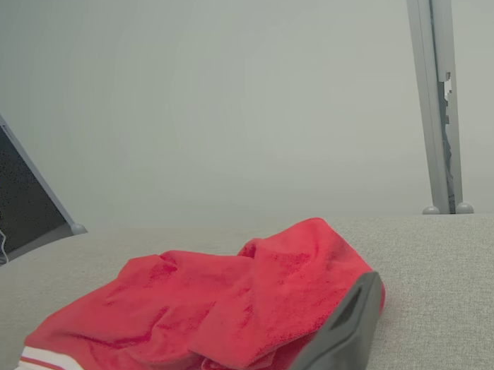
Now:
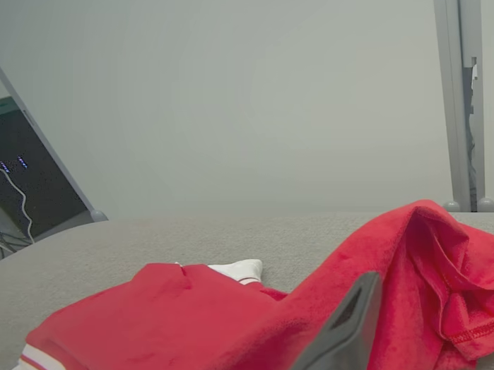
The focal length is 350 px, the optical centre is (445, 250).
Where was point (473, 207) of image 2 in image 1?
[452, 211]
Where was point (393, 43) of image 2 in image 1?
[372, 60]
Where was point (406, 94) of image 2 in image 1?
[385, 107]
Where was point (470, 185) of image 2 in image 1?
[448, 192]
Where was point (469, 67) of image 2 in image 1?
[443, 81]
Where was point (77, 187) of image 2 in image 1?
[57, 201]
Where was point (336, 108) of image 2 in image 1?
[319, 120]
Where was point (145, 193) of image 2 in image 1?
[127, 205]
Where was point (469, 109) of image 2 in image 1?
[445, 120]
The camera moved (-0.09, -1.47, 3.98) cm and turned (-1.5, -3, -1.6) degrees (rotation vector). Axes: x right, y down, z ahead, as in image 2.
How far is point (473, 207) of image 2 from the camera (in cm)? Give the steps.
Match in image 1: (452, 211)
Lens distortion: small
Corrected for the turn = (452, 211) rotated by (1.5, 3, 1.6) degrees = (472, 202)
Shift in y = 202 - 207 = -5 px, too small to triangulate
Depth ≈ 75.1 cm
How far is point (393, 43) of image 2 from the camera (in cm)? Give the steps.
Match in image 1: (372, 60)
Lens distortion: small
Corrected for the turn = (372, 60) rotated by (1.5, 3, 1.6) degrees = (395, 48)
Shift in y = 48 - 43 = 5 px, too small to triangulate
Depth ≈ 58.7 cm
